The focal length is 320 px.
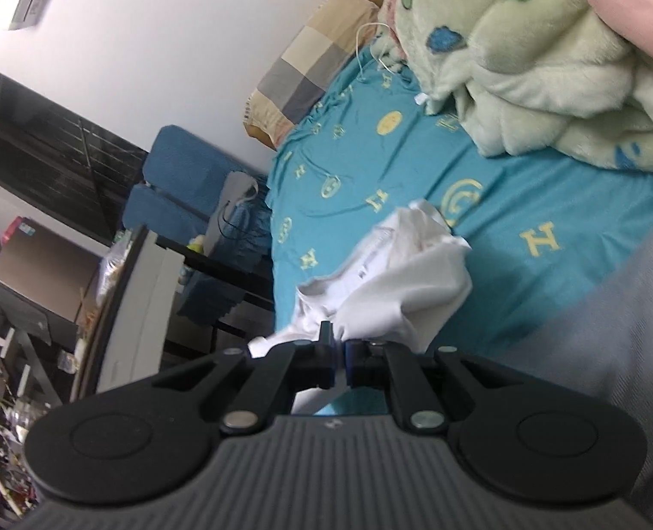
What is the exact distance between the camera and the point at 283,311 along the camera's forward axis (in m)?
0.69

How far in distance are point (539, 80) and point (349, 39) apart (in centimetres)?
97.6

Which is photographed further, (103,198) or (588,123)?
(103,198)

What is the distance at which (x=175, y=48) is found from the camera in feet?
3.60

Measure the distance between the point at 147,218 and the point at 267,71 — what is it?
1057mm

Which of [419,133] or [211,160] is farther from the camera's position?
[211,160]

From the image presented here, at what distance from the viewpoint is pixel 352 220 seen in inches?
23.44

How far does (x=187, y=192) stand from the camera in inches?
62.38

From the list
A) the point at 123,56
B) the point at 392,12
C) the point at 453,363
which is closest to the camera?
the point at 453,363

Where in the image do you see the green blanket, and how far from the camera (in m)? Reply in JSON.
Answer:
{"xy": [544, 80], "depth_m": 0.207}

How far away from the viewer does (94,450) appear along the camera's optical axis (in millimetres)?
39

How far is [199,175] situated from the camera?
154.4 cm

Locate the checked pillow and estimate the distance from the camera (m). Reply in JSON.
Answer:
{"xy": [303, 76], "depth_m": 1.043}

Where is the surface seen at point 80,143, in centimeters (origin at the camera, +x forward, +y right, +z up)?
(139.1, -148.7, 70.6)

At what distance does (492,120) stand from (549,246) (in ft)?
0.55

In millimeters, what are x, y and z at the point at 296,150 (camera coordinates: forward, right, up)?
(1057, -105, 396)

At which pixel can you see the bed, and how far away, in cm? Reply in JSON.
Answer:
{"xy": [565, 201], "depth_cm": 27.3}

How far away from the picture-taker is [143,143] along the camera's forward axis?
142.5 centimetres

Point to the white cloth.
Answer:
[410, 282]

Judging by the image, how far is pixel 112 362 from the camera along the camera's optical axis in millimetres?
664

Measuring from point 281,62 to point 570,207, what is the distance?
1190mm
